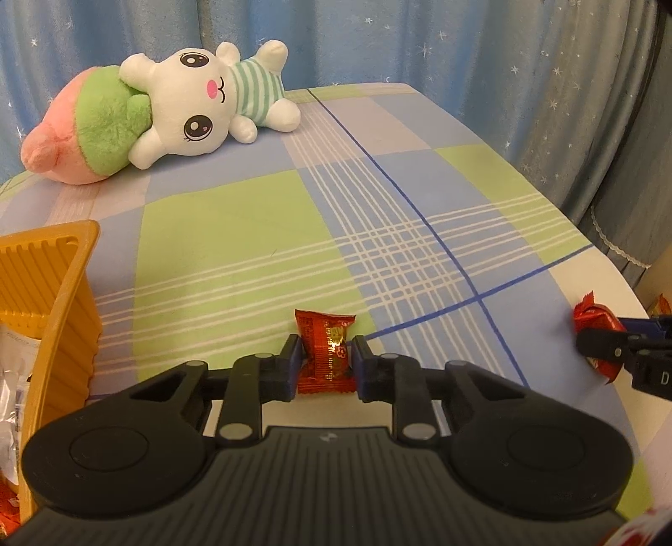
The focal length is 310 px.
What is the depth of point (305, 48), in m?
0.45
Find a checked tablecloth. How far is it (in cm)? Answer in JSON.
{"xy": [234, 235], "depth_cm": 22.2}
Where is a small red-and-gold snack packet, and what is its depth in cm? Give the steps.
Position in the image: (325, 347)
Edge pixels: (325, 313), (325, 393)
Size in pixels = 393 − 313 = 80 px
Actual size ≈ 4.0 cm
Distance = focal length × actual size / size in pixels = 310 × 4.0 / 80 = 15.5 cm
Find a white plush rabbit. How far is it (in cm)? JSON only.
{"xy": [201, 105], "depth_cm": 25.3}
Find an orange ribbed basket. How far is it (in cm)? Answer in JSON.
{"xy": [62, 303], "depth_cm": 10.7}
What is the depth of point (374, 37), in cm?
42.0
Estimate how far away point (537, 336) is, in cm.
16.7
